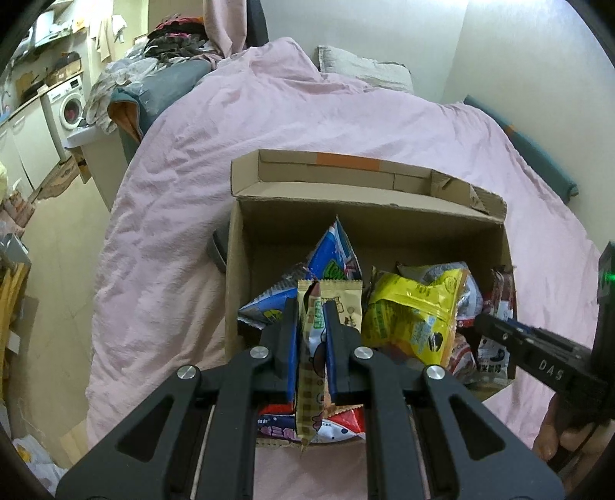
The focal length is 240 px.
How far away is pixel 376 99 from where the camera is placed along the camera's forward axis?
2.447 feet

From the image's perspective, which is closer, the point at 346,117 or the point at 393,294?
the point at 393,294

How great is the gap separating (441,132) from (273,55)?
66.2 cm

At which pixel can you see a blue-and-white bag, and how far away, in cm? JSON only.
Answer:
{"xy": [334, 253], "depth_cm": 17.8}

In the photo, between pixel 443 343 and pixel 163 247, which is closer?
pixel 443 343

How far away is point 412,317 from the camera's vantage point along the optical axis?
0.513 ft

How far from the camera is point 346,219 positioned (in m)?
0.199

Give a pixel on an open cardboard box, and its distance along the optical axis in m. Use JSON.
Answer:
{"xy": [384, 227], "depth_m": 0.214}

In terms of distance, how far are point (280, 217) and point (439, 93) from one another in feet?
5.984

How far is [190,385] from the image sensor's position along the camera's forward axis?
0.060 m

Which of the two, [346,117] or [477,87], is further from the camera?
[477,87]

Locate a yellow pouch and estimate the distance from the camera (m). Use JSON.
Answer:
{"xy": [415, 315], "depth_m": 0.154}

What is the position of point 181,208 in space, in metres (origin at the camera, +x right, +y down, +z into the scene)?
(-0.188, -0.057, 0.311)

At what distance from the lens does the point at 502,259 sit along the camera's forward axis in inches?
7.72

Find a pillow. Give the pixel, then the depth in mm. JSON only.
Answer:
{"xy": [365, 69], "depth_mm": 1083}

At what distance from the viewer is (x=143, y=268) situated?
0.258 meters

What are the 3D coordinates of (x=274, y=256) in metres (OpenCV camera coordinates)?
(-0.038, 0.010, 0.256)

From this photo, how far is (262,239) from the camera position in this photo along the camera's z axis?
0.783ft

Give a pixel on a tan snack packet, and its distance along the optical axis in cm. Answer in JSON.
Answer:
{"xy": [313, 357], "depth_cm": 9.9}

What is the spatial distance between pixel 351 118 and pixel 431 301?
673 mm

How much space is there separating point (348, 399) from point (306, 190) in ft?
0.539

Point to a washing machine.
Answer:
(69, 103)

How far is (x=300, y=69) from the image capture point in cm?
69.5
